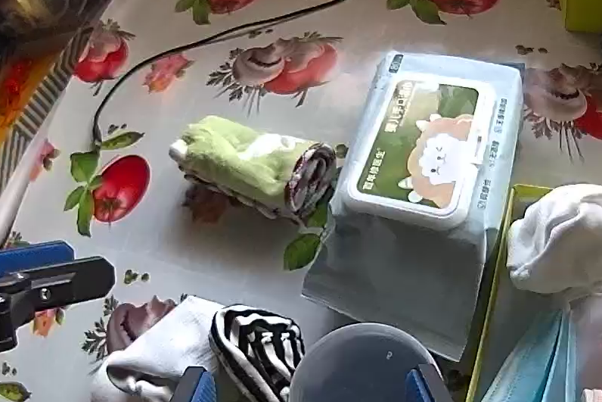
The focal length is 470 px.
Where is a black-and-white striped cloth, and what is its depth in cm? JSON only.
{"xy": [259, 344], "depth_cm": 24.0}
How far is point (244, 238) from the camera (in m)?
0.323
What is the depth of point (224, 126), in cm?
33.1
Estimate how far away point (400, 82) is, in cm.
25.3
